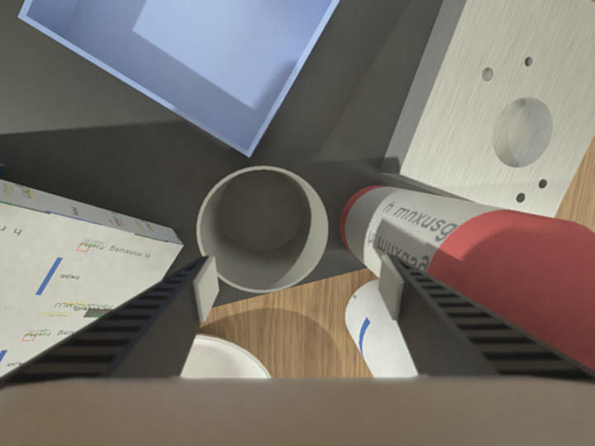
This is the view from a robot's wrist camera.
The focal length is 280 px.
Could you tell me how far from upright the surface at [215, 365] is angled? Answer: 90°
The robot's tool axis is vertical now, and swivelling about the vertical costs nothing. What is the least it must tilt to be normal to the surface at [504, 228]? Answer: 90°
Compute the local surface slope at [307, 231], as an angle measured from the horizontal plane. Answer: 89°
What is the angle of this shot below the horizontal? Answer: 75°
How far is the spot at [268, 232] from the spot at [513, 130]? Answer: 20 centimeters
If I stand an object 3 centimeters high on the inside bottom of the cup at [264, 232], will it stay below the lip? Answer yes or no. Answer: yes
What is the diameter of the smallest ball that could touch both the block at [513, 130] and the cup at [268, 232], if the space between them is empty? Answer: 6 centimeters
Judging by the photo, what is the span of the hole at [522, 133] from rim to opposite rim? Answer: 5 centimeters
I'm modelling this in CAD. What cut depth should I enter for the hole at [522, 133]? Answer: 1 centimeter
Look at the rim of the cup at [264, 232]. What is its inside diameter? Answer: 7 centimeters
